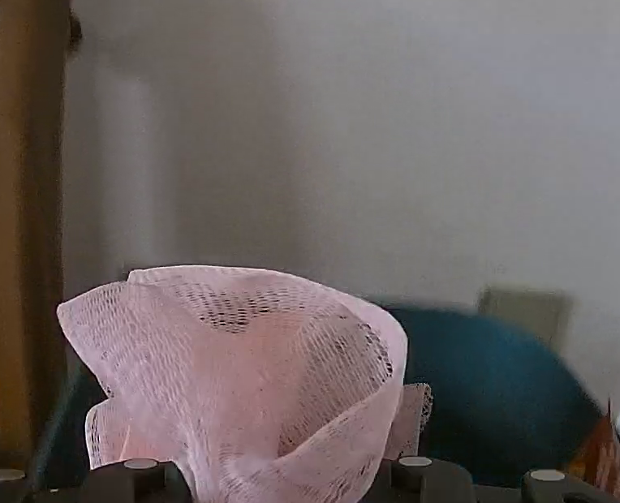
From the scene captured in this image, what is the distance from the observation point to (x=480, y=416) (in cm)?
31.0

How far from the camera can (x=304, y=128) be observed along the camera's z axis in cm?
42.7

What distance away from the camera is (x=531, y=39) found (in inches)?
16.13

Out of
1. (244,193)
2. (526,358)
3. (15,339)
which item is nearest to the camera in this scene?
(526,358)

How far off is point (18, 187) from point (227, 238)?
0.553 feet

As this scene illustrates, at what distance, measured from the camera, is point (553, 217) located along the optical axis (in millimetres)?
461

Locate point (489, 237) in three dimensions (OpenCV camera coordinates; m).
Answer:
(0.142, -0.013, 0.464)

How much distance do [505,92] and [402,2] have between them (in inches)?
3.97

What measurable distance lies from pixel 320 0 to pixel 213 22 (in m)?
0.08

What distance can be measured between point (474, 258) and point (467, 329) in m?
0.16

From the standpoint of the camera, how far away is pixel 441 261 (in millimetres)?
469

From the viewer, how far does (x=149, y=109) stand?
1.357ft

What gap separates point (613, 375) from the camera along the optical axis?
1.711 feet

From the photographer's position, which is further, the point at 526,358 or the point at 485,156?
the point at 485,156

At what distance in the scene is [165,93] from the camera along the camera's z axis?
1.346 feet

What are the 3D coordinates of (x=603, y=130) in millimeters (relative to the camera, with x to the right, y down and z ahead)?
(235, -100, 436)

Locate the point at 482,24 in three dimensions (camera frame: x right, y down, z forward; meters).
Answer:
(0.126, -0.166, 0.404)

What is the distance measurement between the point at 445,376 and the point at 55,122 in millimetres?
278

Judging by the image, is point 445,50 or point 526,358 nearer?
point 526,358

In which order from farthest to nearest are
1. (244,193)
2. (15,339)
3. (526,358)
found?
(244,193), (15,339), (526,358)

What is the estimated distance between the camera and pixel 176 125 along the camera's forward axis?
0.42 metres

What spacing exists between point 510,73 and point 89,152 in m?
0.32

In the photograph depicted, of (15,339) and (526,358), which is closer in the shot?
(526,358)
